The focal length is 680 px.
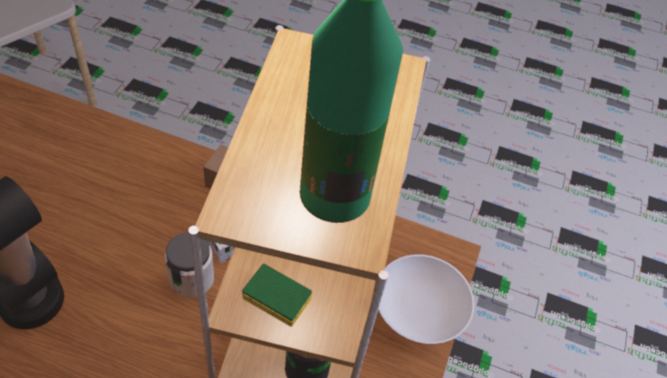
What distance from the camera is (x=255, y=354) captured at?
1.21 metres

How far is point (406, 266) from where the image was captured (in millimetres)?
1342

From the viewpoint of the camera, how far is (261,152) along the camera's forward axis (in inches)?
33.97

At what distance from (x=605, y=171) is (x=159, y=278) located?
6.309 ft

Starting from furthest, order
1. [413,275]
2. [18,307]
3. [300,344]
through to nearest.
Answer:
[413,275] → [18,307] → [300,344]

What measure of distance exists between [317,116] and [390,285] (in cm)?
70.0

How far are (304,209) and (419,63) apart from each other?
31.6 cm

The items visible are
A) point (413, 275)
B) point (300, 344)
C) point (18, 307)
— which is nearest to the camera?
point (300, 344)

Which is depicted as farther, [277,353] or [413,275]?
[413,275]

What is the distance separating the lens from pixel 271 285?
3.265 feet

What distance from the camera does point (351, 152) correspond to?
2.319 ft

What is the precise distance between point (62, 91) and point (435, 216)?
4.930ft

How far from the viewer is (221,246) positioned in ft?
4.28

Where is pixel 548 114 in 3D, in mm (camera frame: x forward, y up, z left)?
(2793, 303, -878)

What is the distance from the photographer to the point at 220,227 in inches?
31.04

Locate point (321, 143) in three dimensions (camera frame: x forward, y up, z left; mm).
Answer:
(708, 47, 13)

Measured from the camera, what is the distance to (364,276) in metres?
0.78

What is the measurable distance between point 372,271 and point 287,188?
15.0cm

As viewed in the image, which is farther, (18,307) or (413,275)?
(413,275)

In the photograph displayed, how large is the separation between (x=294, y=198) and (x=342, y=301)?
0.839 feet

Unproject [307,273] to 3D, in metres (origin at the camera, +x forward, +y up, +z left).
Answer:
(1.042, -0.128, 0.039)

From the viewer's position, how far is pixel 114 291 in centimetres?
127.9
